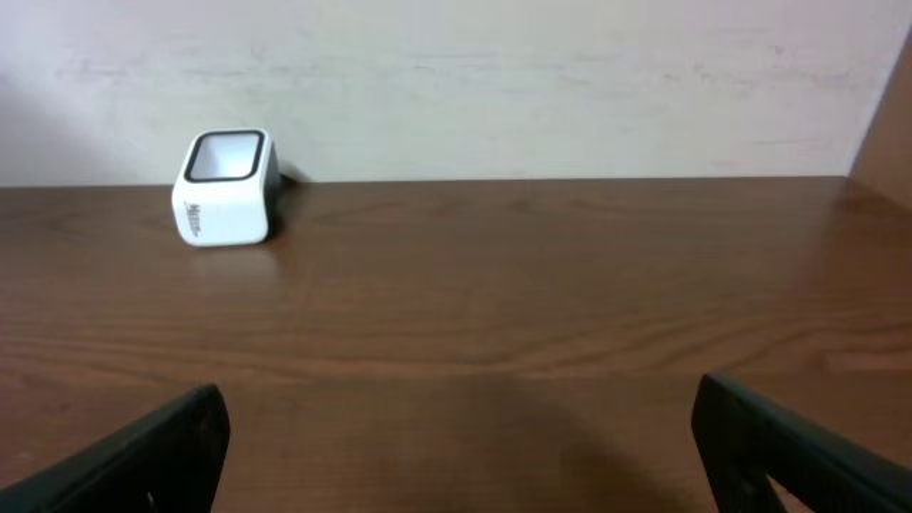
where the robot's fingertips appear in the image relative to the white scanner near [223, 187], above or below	Below.
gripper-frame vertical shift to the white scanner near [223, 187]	Down by 55 mm.
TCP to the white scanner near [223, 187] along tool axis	361 mm.
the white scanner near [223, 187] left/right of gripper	Left.
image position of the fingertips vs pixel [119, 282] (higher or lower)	Lower.
